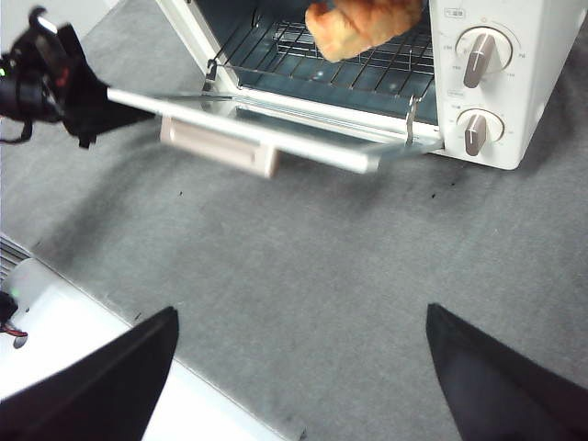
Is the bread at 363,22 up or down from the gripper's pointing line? up
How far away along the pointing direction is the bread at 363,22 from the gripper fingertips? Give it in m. 0.241 meters
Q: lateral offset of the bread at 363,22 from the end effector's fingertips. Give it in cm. right 4.6 centimeters
